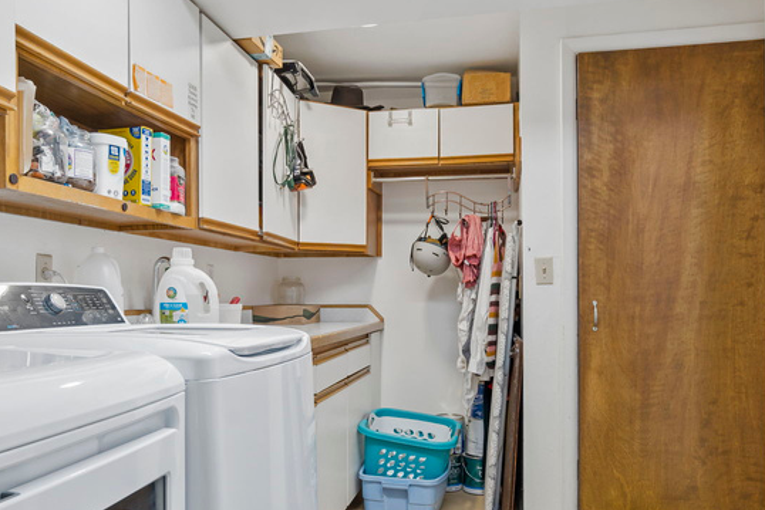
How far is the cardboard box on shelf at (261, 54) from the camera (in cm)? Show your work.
Edges: (241, 38), (279, 68)
Physical span ≈ 18.9 cm
Apparent span = sqrt((279 - 241)^2 + (68 - 38)^2) = 48 px
Focal length ≈ 690 px
Distance = focal length * physical span / apparent span = 690 * 18.9 / 48 = 271.7 cm
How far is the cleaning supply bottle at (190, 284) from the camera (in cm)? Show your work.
Edges: (185, 246), (185, 322)
Physical span ≈ 23.0 cm
Apparent span = 322 - 246 = 76 px
Distance = focal length * physical span / apparent span = 690 * 23.0 / 76 = 208.8 cm
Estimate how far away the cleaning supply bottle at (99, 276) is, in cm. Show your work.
Edges: (74, 273), (124, 304)
Physical span ≈ 16.6 cm
Apparent span = sqrt((124 - 74)^2 + (304 - 273)^2) = 59 px
Distance = focal length * physical span / apparent span = 690 * 16.6 / 59 = 194.1 cm
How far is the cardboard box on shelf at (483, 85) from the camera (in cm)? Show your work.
Edges: (461, 87), (512, 87)
Physical span ≈ 26.1 cm
Apparent span = 512 - 461 = 51 px
Distance = focal length * physical span / apparent span = 690 * 26.1 / 51 = 353.1 cm
